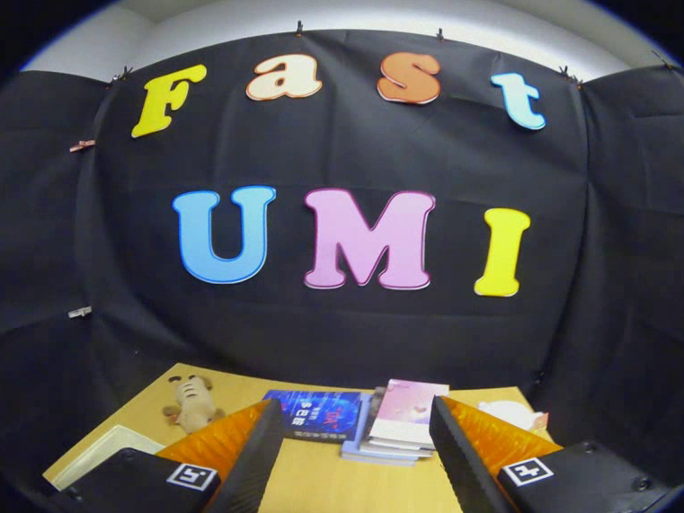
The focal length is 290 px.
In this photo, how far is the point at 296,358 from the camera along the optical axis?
85.8 cm

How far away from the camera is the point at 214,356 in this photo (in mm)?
913

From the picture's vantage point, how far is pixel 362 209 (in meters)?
0.788

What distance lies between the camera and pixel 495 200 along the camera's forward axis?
75.0 centimetres

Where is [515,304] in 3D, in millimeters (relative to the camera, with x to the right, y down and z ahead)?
(532, 155, 783)

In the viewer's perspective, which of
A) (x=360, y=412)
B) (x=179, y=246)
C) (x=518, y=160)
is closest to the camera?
(x=360, y=412)

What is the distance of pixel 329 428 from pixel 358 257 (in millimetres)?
504

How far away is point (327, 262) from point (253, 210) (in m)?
0.277

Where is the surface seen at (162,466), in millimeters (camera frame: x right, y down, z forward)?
(-60, 73, 56)

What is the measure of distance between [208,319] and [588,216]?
131.8 centimetres

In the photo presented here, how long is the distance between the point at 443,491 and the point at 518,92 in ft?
4.106

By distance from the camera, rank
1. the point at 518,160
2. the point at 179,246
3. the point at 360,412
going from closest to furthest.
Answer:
the point at 360,412
the point at 518,160
the point at 179,246

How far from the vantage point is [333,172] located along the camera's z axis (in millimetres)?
785

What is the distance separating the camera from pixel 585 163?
0.691 meters

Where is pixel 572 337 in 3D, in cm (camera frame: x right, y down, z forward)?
(79.2, 29.3, 75.1)

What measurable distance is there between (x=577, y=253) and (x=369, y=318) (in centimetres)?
72.8

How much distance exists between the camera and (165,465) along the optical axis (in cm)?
5.7

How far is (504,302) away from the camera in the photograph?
0.785 meters

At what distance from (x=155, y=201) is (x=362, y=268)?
75.3cm

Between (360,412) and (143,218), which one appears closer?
(360,412)

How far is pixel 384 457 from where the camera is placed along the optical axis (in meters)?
0.456

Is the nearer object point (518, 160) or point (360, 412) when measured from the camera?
point (360, 412)
